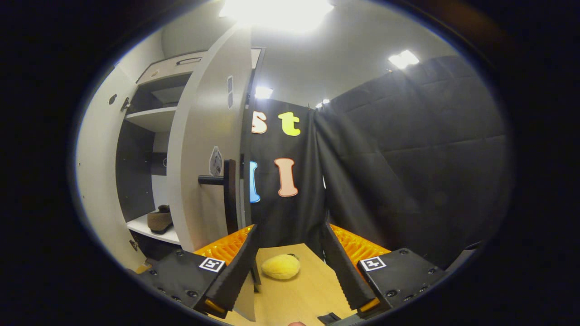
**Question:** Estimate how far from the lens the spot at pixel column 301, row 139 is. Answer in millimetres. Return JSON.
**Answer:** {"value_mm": 1162}

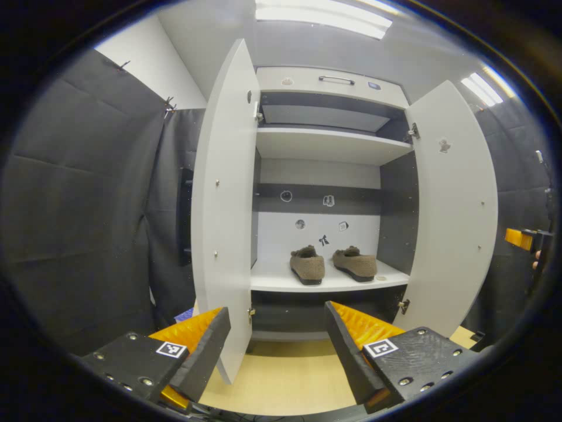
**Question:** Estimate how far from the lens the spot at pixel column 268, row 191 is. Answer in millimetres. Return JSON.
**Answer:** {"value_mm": 742}

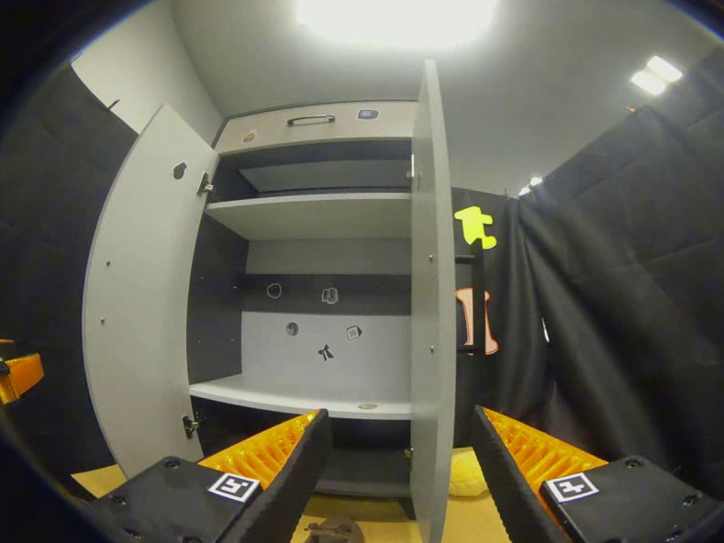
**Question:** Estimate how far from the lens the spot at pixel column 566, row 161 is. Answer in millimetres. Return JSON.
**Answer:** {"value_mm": 917}

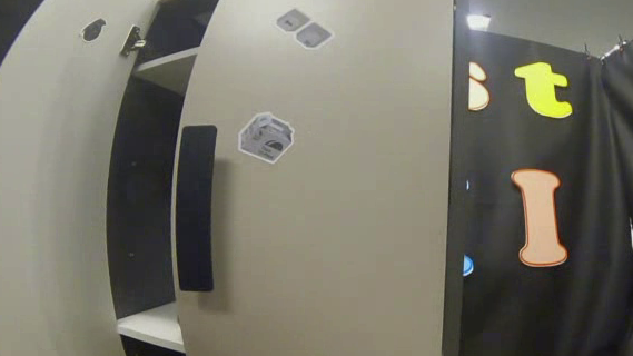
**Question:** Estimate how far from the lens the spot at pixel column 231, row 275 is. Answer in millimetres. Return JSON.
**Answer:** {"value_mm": 267}

